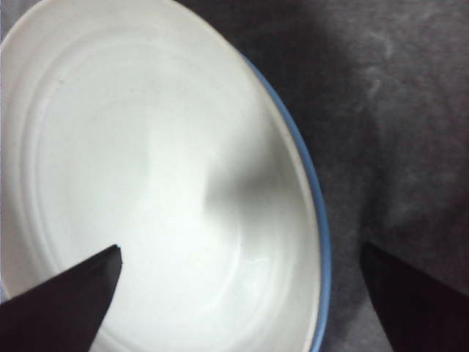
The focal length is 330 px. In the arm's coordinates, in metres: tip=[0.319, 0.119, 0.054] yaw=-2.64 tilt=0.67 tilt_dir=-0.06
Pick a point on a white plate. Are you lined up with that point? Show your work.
White plate: pixel (146, 184)
Going straight down, the gripper lands at: (268, 243)
Error right in the image ≈ -0.068 m
Error up in the image ≈ 0.021 m
Image right, in the arm's axes = (cos(yaw), sin(yaw)) = (cos(-2.64), sin(-2.64)) = (-0.877, -0.481)
Image up, in the arm's axes = (-sin(yaw), cos(yaw)) = (0.481, -0.877)
Move = error right × image right + error up × image up = -0.068 × (-0.877, -0.481) + 0.021 × (0.481, -0.877) = (0.070, 0.014) m
New position = tip + move = (0.319, 0.119) + (0.070, 0.014) = (0.389, 0.133) m
Distance to move = √(0.070² + 0.014²) = 0.071 m
Lined up (within 0.02 m)? 0.071 ≥ 0.02, so no
